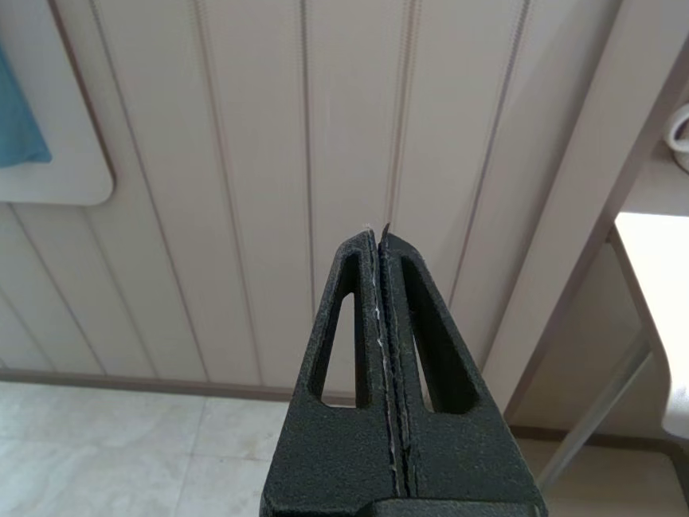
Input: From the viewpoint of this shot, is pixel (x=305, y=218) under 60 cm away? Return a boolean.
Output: false
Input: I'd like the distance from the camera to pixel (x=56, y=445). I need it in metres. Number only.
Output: 1.015
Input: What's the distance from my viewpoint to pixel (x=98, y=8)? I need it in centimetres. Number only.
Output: 58.1
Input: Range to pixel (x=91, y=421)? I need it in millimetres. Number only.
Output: 1050
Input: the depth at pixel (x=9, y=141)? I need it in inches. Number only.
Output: 26.0
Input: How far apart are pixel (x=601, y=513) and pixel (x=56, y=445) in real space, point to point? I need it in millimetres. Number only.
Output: 1085
